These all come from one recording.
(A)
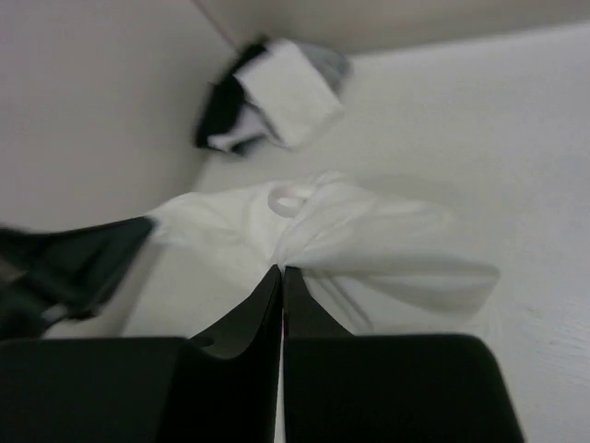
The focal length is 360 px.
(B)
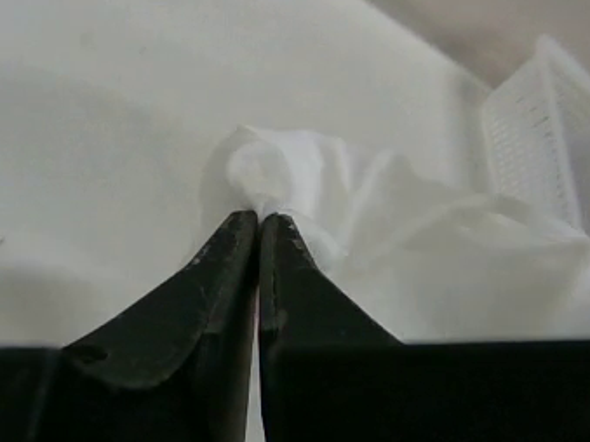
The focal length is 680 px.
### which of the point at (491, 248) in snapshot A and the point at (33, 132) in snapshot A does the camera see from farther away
The point at (33, 132) in snapshot A is more distant.

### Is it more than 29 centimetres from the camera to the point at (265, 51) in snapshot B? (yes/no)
Yes

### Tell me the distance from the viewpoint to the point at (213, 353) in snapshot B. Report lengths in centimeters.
It's roughly 7.8 centimetres from the lens.

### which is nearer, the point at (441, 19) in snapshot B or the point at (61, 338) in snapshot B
It looks like the point at (61, 338) in snapshot B is nearer.

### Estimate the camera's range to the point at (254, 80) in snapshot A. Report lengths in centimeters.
Close to 59.4 centimetres.

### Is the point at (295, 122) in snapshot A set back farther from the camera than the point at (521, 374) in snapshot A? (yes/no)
Yes

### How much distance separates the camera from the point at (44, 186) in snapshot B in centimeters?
38.1 centimetres from the camera.

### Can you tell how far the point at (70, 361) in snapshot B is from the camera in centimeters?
Roughly 3.5 centimetres from the viewpoint.

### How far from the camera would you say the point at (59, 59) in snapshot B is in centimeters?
Somewhere near 41.2 centimetres.

